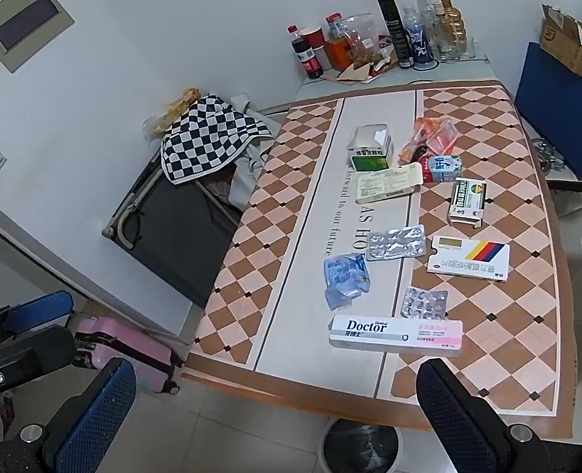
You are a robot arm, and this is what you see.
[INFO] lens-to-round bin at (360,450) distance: 35.8 inches
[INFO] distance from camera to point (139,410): 55.3 inches
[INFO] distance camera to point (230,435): 46.3 inches
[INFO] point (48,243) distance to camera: 38.2 inches
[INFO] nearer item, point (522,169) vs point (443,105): point (522,169)
